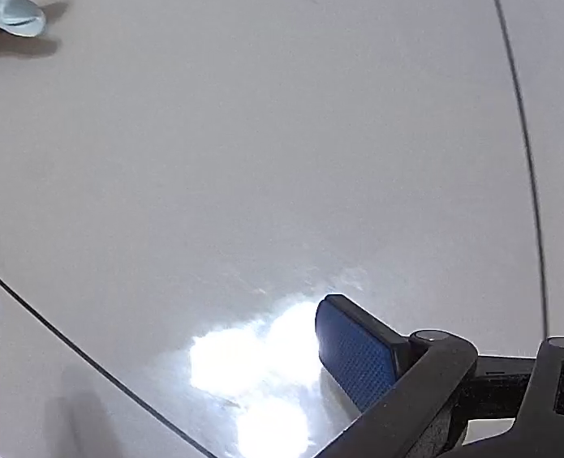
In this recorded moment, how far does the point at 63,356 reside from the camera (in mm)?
206

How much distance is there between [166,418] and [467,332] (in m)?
0.104

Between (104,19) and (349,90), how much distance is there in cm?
12.7

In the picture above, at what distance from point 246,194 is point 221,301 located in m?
0.043

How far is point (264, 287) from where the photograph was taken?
212mm

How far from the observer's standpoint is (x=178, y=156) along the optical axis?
0.779ft

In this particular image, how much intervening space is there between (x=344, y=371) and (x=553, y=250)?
0.387 feet

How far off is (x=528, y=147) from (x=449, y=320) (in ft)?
0.252

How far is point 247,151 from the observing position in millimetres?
235

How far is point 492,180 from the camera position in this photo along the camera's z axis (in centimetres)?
22.0

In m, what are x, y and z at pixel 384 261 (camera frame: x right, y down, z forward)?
(0.036, 0.012, 0.212)

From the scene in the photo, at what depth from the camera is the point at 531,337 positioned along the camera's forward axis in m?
0.195

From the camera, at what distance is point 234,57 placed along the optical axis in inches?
10.08

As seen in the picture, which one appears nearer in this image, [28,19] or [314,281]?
[314,281]

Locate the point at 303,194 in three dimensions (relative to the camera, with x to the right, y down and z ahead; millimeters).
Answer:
(8, -12, 225)

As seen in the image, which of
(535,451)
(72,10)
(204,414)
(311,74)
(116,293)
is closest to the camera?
(535,451)

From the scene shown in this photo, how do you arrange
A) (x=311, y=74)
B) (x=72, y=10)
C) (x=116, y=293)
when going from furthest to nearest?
1. (x=72, y=10)
2. (x=311, y=74)
3. (x=116, y=293)

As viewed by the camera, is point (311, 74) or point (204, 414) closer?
point (204, 414)

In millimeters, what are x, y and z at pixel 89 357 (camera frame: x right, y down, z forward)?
(-67, 47, 206)

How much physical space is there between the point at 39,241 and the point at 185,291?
0.065m

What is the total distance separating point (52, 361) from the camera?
0.674ft

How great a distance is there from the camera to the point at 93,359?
0.205m

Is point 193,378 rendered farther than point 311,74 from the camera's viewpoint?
No
